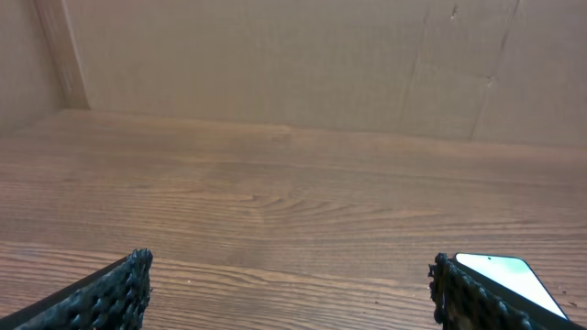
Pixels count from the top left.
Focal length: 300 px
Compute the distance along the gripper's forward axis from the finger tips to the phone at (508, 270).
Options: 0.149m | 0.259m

0.149m

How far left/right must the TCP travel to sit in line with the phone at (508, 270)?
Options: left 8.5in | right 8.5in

right 8.5in

